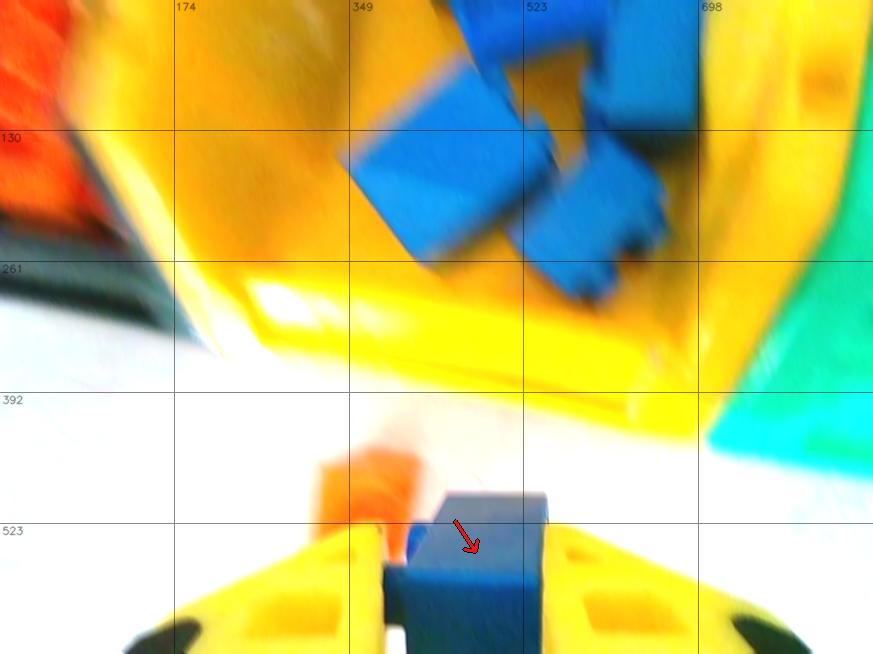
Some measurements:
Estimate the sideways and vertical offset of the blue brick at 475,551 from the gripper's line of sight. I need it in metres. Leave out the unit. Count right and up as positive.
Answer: (0.002, 0.012)
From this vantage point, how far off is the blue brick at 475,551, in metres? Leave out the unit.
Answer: 0.079
